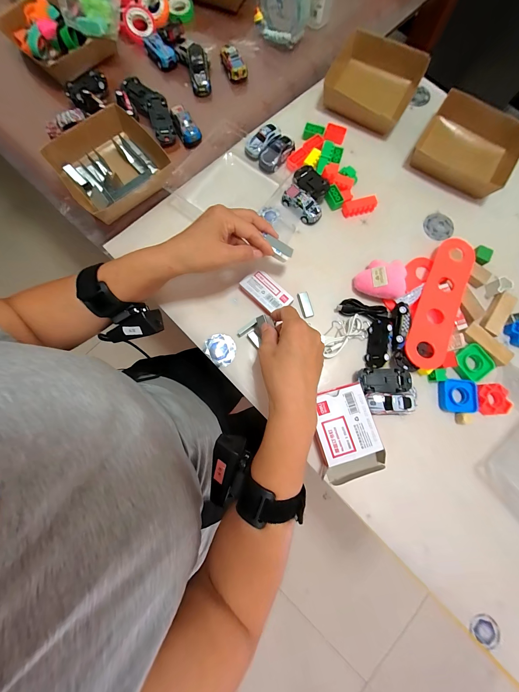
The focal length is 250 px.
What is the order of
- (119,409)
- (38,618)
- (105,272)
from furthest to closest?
(105,272) > (119,409) > (38,618)

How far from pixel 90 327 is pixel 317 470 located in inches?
13.07

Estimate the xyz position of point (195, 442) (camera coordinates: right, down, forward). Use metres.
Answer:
(-0.096, 0.144, 0.379)

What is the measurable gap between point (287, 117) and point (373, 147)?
0.490ft

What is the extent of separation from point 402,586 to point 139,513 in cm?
133.4

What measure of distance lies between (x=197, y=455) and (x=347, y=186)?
46.1 cm

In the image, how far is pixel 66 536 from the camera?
0.531ft

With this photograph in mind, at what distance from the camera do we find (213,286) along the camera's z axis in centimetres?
36.1

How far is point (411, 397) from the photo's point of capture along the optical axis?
0.32m

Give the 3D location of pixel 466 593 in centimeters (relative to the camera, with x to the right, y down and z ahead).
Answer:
(24.6, 29.4, 30.0)

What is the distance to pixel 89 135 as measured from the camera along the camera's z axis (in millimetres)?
366

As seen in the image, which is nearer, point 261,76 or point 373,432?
point 373,432

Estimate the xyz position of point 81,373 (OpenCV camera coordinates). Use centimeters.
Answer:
(-16.7, 2.6, 23.8)

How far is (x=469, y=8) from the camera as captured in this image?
2.396 feet

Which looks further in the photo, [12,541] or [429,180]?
[429,180]

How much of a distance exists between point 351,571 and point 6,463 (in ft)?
4.83

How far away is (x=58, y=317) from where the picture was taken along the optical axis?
29.0 centimetres

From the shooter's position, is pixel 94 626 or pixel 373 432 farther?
pixel 373 432

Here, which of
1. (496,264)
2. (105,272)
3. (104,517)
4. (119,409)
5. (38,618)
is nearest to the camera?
(38,618)

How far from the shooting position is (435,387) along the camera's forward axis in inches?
13.17

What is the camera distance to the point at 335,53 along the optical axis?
0.43 meters

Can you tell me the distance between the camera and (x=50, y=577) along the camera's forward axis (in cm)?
14.4

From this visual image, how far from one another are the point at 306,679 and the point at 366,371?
143.1 centimetres
